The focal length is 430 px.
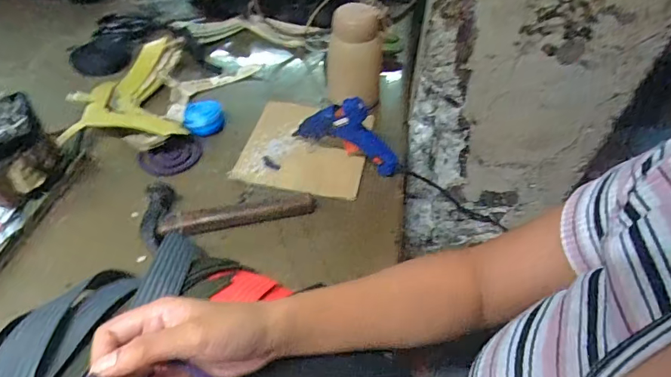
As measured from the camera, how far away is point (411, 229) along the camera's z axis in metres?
0.640

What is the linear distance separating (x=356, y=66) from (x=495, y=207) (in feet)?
0.868

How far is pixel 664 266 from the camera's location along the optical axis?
220 mm

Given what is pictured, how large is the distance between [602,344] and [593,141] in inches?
12.10

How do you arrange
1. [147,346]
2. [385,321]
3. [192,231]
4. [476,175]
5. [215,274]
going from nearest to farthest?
[147,346] → [385,321] → [215,274] → [192,231] → [476,175]

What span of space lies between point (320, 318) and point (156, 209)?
24.9 centimetres

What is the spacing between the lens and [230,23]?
0.780 metres

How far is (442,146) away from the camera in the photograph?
0.551 m

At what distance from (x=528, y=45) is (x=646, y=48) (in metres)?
0.101

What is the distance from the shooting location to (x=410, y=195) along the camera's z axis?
24.74 inches

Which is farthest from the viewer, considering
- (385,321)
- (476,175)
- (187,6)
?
(187,6)

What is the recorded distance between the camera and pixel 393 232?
0.479m

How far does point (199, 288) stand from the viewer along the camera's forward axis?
380 mm

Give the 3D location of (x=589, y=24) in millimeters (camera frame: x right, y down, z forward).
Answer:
(223, -144, 379)

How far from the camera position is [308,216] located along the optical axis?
0.483 meters

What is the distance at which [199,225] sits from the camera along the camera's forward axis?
1.540 ft

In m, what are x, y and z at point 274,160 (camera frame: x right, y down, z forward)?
(-0.078, -0.036, 0.551)

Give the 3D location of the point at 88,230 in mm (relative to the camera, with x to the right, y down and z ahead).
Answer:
(-291, 50, 508)

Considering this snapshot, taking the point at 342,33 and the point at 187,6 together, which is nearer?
the point at 342,33

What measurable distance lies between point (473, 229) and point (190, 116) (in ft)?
1.383

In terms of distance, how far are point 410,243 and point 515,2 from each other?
1.226ft

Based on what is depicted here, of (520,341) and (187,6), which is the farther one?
(187,6)

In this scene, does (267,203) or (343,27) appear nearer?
(267,203)
